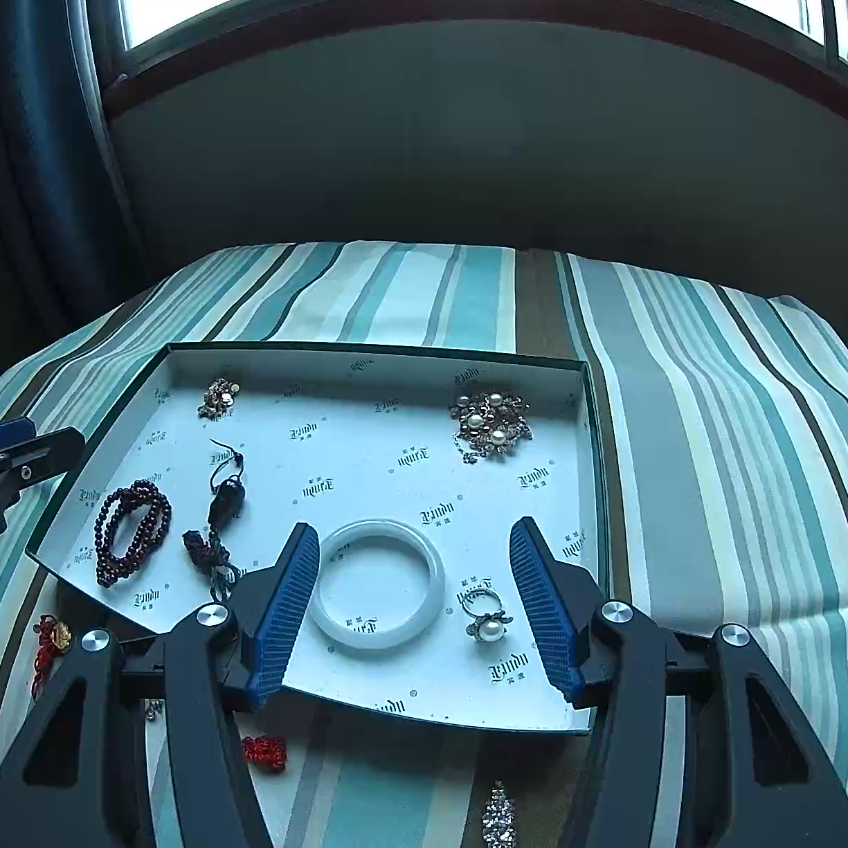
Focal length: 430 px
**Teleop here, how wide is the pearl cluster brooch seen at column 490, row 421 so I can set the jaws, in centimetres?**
4.4

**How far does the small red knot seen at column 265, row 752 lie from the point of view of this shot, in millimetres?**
138

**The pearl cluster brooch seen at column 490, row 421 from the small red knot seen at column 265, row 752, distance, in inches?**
8.7

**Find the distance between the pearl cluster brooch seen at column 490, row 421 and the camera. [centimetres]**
25.9

